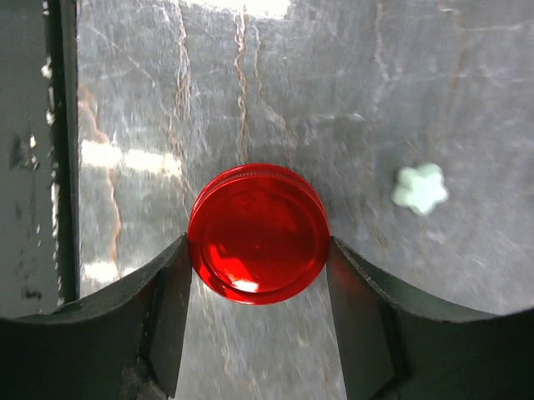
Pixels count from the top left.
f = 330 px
Q1. Looking at the round red lid located at (257,231), how wide is it?
1. 6.1 centimetres 2. 4.3 centimetres
A1. 1

Q2. How far does the round red lid located at (257,231) lie from the point of view of this shot?
1. 14.1 centimetres 2. 9.3 centimetres
A2. 1

